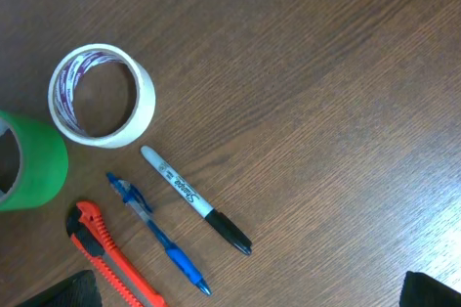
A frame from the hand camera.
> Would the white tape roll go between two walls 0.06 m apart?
No
